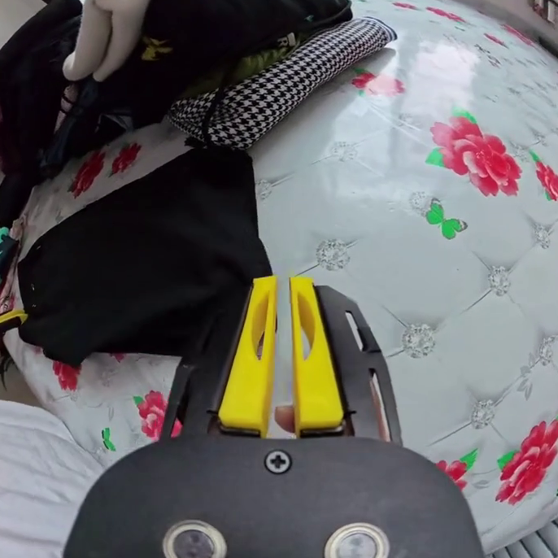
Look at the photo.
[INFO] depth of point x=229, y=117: 23.4 centimetres
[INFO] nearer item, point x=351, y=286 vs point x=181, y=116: point x=351, y=286
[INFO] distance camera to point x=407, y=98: 25.3 centimetres
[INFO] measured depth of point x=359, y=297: 21.6 centimetres
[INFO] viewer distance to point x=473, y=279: 19.3 centimetres
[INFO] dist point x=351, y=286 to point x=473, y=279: 13.9 centimetres
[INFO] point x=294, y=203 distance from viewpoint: 25.2 centimetres
